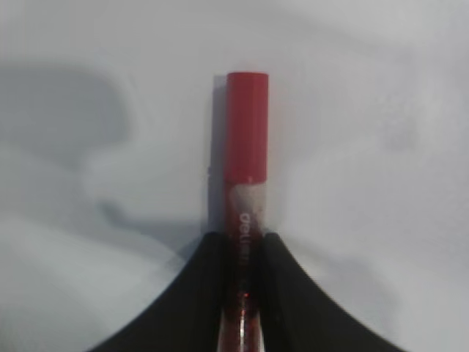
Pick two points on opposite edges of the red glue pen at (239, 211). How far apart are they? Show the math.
True size ≈ 1.2 cm
Edges: (225, 211), (263, 212)
Size in the image = √((263 − 225)² + (212 − 211)²) = 38 px
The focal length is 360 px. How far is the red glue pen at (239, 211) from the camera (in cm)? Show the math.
Depth = focal length × true size / size in the image = 360 × 1.2 / 38 = 11.4 cm
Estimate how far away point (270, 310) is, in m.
0.094
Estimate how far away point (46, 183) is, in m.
0.120
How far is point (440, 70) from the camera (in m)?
0.114
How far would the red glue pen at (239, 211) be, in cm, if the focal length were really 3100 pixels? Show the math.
Depth = focal length × true size / size in the image = 3100 × 1.2 / 38 = 97.9 cm
